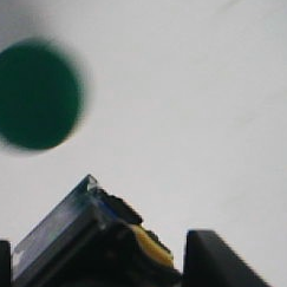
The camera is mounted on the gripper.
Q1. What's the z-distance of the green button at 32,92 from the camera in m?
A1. 0.203 metres

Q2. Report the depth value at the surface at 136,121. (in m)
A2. 0.287 metres

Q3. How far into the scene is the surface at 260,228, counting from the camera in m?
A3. 0.307 metres

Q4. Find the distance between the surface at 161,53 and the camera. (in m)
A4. 0.287 metres

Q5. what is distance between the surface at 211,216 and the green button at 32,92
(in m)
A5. 0.134 metres

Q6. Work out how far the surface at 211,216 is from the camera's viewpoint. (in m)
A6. 0.300 metres

